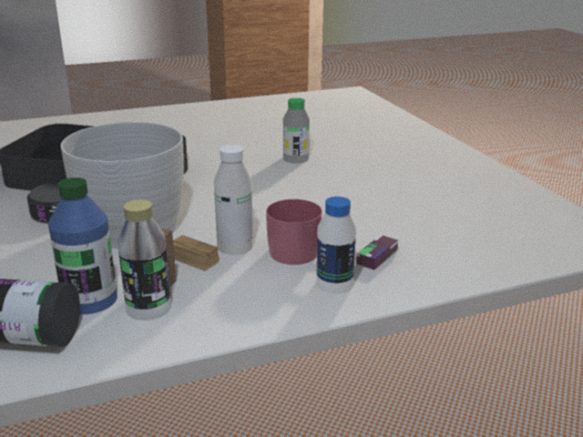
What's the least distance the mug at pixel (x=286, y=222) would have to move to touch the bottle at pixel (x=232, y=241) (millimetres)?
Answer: 21
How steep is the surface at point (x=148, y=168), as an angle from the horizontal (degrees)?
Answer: 89
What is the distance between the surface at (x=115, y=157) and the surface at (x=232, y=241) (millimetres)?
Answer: 246
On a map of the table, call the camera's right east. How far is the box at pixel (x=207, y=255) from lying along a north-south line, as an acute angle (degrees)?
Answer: 57
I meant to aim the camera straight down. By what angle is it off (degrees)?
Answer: 64
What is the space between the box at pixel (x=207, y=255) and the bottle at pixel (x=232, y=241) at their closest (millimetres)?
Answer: 23
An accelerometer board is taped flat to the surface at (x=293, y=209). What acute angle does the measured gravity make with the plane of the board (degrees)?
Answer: 1
